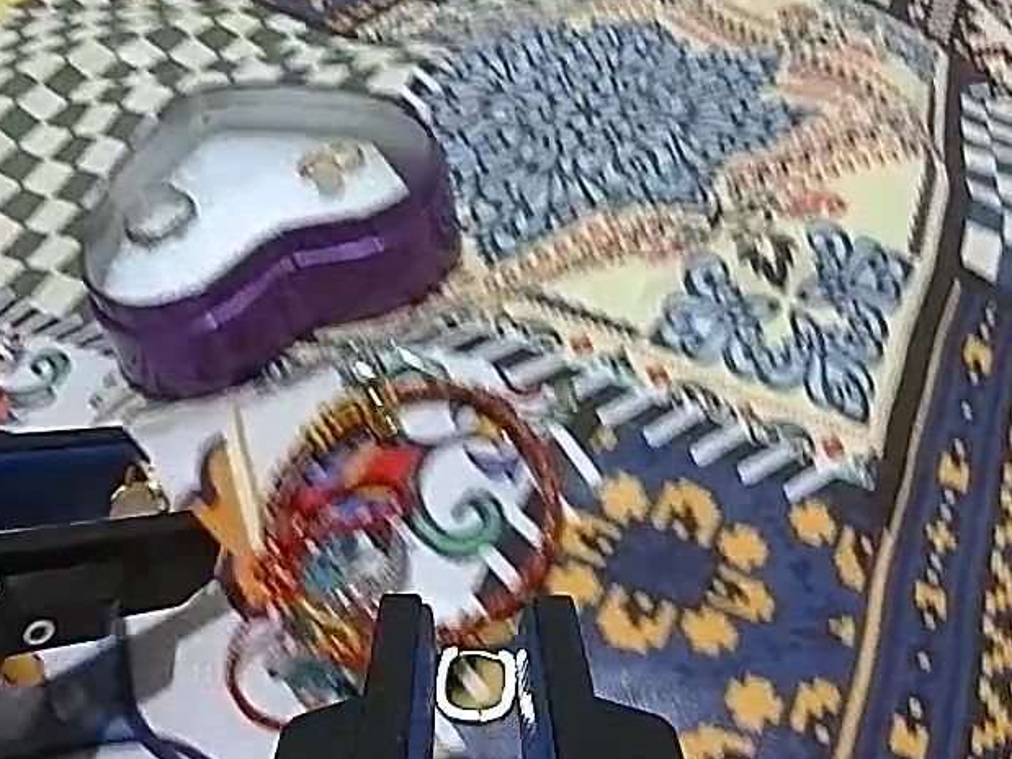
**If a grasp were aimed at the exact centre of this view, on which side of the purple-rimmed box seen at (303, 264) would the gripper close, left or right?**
Right.

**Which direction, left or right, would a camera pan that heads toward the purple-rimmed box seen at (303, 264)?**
Left.

